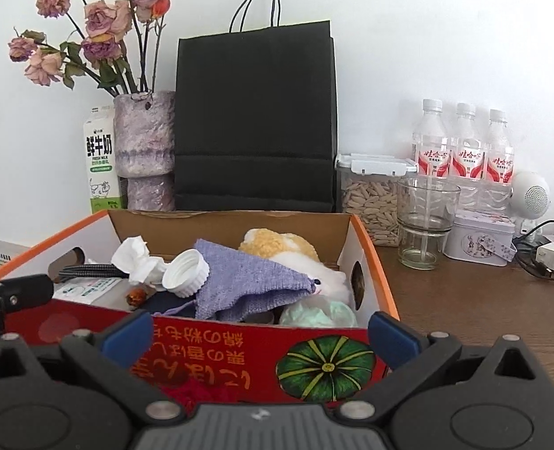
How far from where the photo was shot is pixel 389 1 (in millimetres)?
454

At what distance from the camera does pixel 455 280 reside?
0.369 m

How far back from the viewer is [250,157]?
0.487m

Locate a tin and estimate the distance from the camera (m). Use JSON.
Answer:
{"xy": [479, 236], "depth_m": 0.405}

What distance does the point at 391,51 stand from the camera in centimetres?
48.5

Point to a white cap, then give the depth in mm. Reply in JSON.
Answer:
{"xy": [187, 271], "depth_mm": 255}

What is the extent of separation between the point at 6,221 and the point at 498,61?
1428 millimetres

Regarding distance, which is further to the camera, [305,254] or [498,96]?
[498,96]

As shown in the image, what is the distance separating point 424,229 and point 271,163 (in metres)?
0.233

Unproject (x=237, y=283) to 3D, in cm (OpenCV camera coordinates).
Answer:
(-2.8, 4.2, 23.4)

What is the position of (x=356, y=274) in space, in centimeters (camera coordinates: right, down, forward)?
(7.6, 4.6, 30.6)

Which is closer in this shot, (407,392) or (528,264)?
(407,392)

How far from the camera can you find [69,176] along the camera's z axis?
0.731 meters

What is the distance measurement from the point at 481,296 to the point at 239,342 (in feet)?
0.987

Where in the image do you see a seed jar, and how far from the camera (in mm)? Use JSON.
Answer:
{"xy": [370, 198], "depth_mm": 458}

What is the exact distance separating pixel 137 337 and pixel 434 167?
482mm

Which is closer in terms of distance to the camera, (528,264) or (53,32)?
(528,264)

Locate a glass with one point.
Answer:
[425,221]

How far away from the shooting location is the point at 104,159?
1.871 ft

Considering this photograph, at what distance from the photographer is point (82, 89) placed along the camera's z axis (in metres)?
0.651

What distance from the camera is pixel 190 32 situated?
54.9 cm

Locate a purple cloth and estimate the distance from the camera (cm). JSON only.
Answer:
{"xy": [248, 286], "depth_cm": 22.1}
